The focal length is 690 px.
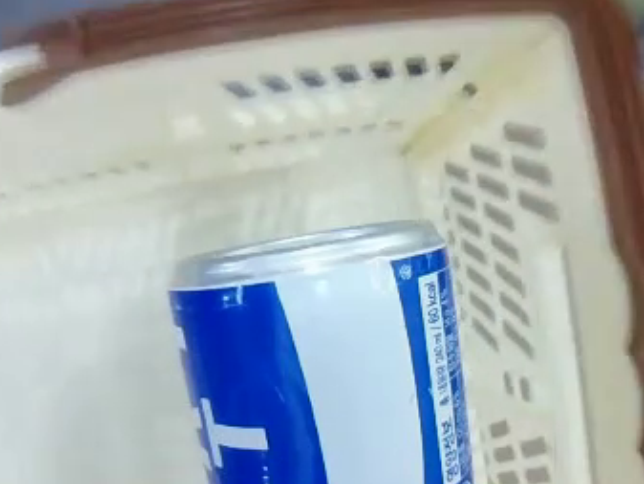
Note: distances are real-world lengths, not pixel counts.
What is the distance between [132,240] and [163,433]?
9.8cm

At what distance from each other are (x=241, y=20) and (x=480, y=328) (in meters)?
0.174

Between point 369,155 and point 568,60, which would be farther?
point 369,155

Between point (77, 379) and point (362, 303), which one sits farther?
point (77, 379)

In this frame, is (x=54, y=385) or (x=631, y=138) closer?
(x=631, y=138)

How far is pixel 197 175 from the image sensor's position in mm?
337

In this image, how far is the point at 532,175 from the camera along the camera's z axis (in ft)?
0.753

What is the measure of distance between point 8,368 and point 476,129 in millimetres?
247

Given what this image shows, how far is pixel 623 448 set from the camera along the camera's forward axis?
0.652 feet

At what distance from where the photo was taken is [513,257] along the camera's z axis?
0.832ft

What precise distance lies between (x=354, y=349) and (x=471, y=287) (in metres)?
0.201

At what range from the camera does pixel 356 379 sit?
10.5 cm

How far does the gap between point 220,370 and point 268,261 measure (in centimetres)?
1.9

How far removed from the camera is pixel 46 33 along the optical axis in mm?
172

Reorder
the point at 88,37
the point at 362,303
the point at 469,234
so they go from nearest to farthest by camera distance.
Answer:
the point at 362,303, the point at 88,37, the point at 469,234

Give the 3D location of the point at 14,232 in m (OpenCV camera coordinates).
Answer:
(-0.154, -0.008, 0.327)

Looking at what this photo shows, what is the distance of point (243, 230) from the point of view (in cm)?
35.0

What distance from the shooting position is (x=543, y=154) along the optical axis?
0.219 m

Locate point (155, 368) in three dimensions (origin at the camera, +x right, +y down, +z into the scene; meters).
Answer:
(-0.083, 0.061, 0.334)

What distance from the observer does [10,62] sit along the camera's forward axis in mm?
169

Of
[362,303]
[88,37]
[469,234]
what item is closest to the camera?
[362,303]

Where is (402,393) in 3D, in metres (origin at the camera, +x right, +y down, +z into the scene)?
(0.013, 0.024, 0.107)
